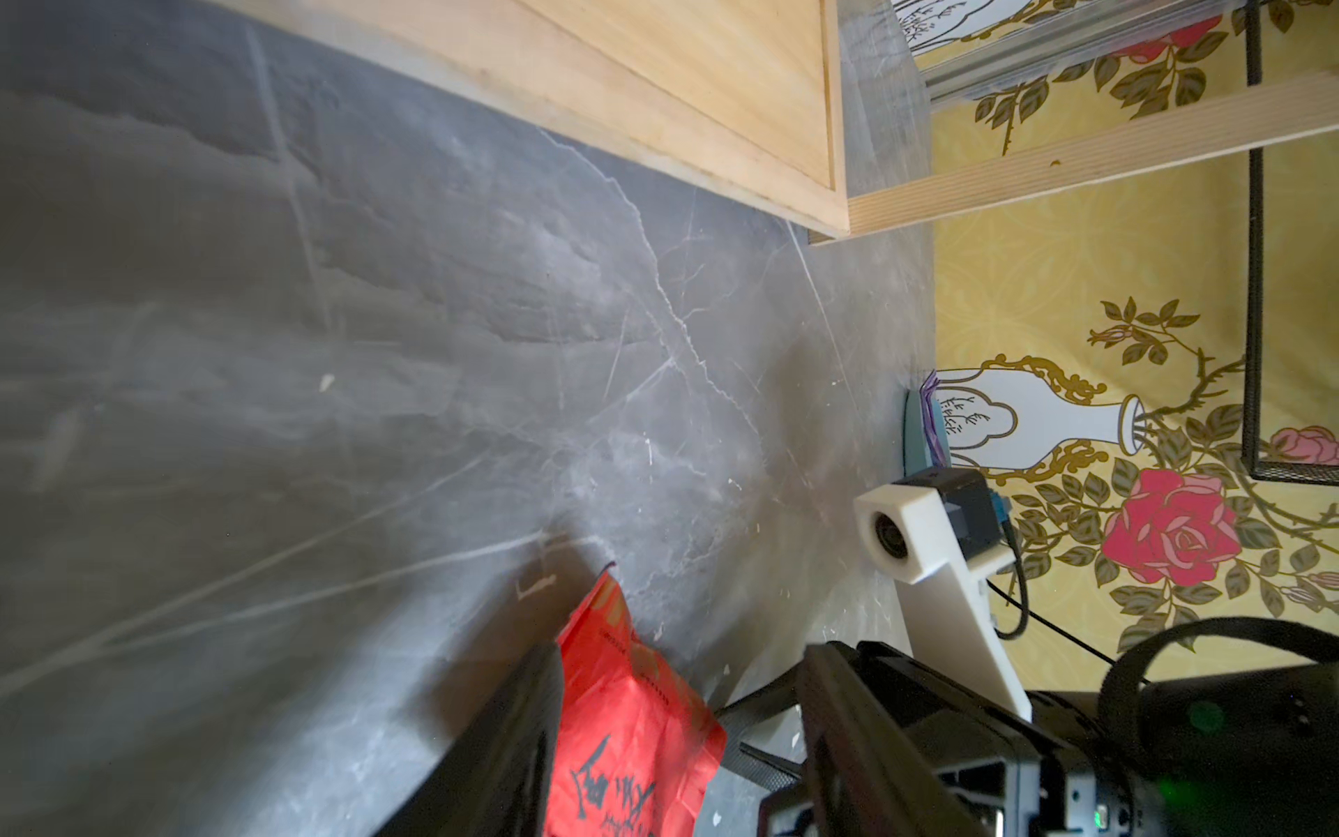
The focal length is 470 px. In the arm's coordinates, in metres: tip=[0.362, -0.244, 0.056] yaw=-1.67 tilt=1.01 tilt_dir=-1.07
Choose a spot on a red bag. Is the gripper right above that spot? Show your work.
Red bag: pixel (639, 751)
Spot straight below the gripper: (524, 609)
Gap right in the picture ≈ 0.031 m
Gap up in the picture ≈ -0.046 m
Picture right, in the arm's axes = (cos(yaw), sin(yaw)) = (cos(-1.67), sin(-1.67)) = (-0.099, -0.995)
Picture up, in the arm's axes = (-sin(yaw), cos(yaw)) = (0.995, -0.099)
Move = gap right · picture right + gap up · picture up = 0.031 · (-0.099, -0.995) + (-0.046) · (0.995, -0.099) = (-0.049, -0.026) m
New position = tip + move = (0.362, -0.244) + (-0.049, -0.026) = (0.313, -0.270) m
Distance to move = √((-0.049)² + (-0.026)²) = 0.055 m
Lined up (within 0.02 m)? 0.055 ≥ 0.02, so no
